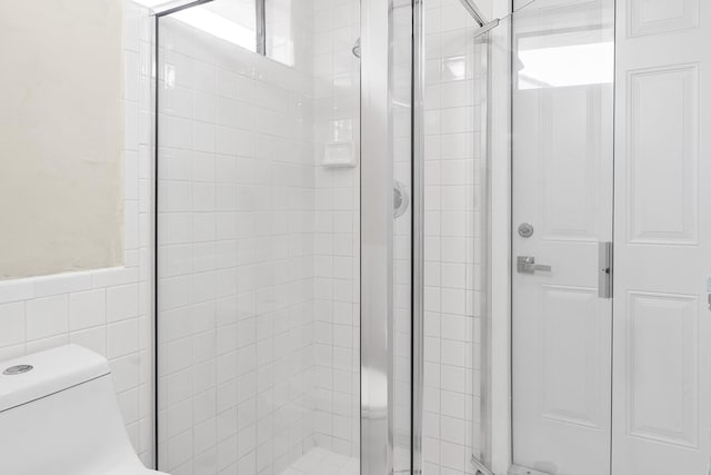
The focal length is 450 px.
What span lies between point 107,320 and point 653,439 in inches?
58.1

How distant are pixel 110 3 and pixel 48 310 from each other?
85 centimetres

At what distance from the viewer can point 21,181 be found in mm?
1057

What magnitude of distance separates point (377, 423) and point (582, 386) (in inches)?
23.7

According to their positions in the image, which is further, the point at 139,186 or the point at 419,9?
the point at 139,186

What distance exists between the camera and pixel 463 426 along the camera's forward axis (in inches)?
60.6

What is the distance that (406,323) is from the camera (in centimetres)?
108

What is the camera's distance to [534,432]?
52.3 inches

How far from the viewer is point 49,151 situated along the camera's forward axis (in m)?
1.11

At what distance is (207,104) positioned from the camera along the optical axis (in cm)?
127

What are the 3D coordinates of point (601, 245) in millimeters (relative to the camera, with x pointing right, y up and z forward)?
(643, -20, 1165)

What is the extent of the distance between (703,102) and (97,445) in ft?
5.27

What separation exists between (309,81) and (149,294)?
32.1 inches

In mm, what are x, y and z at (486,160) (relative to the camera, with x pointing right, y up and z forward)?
(418, 246, 1429)

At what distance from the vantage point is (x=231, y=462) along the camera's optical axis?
127 centimetres

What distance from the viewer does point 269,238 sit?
1.19 m

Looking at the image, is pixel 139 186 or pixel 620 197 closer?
pixel 620 197

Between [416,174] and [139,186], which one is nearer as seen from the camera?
[416,174]

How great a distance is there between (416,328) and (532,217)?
0.49 metres

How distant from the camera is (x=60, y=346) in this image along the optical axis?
1.13 meters

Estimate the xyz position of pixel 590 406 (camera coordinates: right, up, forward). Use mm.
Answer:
(637, -458, 1209)
